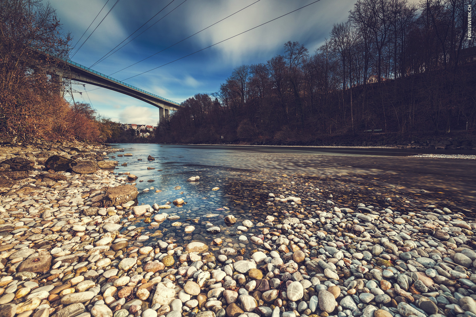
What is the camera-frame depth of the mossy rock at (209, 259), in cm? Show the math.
Edges: (202, 257), (216, 259)
Physical span across the view ≈ 16.9 cm
Span in the image = √((216 − 202)² + (259 − 257)²) = 14 px
Focal length ≈ 180 px
Depth = focal length × physical span ÷ span in the image = 180 × 16.9 ÷ 14 = 217.3 cm
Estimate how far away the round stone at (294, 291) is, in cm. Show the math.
Edges: (294, 281), (294, 301)
Physical span across the view ≈ 18.1 cm
Span in the image = 301 − 281 = 20 px
Depth = focal length × physical span ÷ span in the image = 180 × 18.1 ÷ 20 = 162.9 cm
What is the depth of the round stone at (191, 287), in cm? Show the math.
Edges: (183, 288), (200, 288)
Physical span across the view ≈ 15.5 cm
Span in the image = 200 − 183 = 17 px
Depth = focal length × physical span ÷ span in the image = 180 × 15.5 ÷ 17 = 164.1 cm
